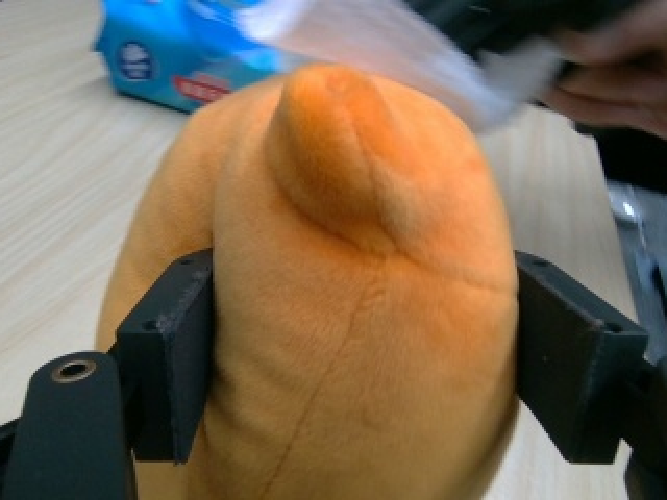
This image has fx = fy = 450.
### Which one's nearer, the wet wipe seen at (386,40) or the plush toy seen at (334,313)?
the plush toy

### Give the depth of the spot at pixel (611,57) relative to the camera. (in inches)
6.2 inches

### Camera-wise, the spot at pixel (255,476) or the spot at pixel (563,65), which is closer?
the spot at pixel (255,476)

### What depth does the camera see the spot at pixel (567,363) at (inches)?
2.9 inches

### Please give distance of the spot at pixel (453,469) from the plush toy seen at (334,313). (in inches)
1.3 inches

